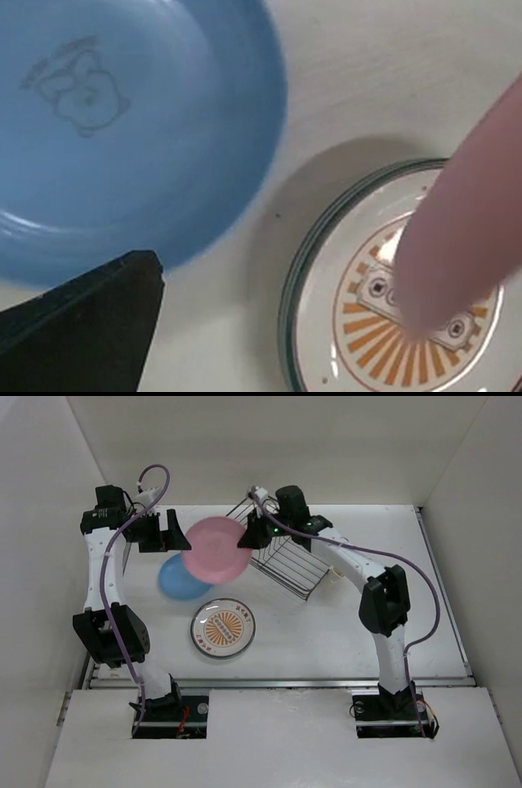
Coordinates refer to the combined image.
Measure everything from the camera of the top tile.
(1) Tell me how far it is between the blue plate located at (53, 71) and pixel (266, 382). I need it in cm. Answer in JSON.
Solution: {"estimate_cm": 21.5}
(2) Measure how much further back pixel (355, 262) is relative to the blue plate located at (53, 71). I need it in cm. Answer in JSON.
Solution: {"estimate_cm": 5.4}
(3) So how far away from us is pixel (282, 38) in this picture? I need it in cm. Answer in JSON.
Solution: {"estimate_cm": 37.4}
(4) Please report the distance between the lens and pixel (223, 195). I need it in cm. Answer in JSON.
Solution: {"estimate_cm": 36.3}
